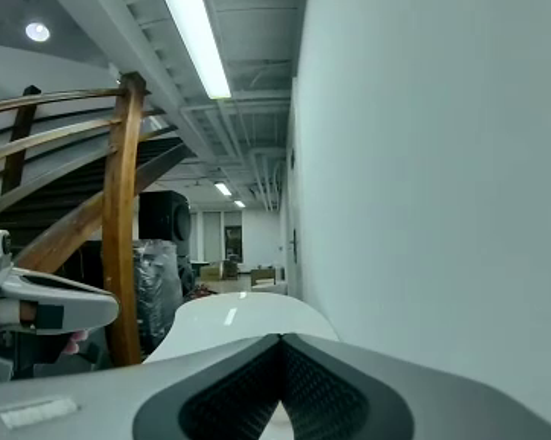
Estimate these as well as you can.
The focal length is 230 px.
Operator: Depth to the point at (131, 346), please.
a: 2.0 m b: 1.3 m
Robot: b
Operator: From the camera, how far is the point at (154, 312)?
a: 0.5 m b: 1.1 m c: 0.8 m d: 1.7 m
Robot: d
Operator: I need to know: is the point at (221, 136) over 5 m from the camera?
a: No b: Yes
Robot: a
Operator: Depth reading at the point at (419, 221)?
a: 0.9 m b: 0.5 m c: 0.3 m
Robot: c
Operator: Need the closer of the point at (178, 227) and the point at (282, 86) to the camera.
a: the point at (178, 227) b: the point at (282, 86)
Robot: b
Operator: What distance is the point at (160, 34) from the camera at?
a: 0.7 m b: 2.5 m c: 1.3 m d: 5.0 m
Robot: c
